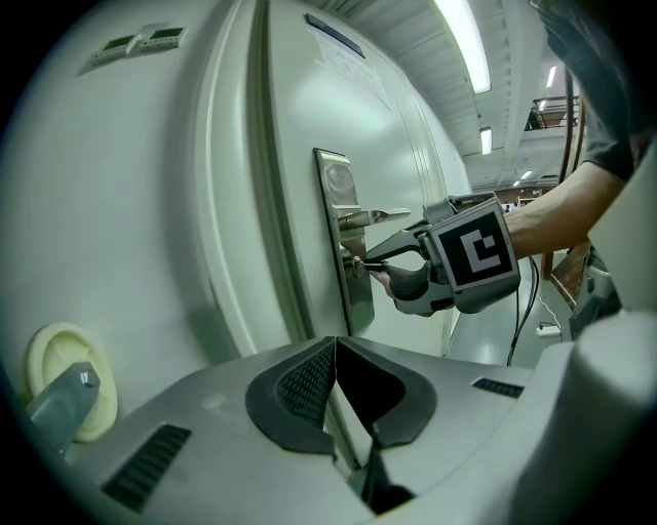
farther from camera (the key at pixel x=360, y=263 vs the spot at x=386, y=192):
the spot at x=386, y=192
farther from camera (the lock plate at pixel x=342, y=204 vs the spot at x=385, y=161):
the spot at x=385, y=161
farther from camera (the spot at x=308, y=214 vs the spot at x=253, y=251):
the spot at x=308, y=214
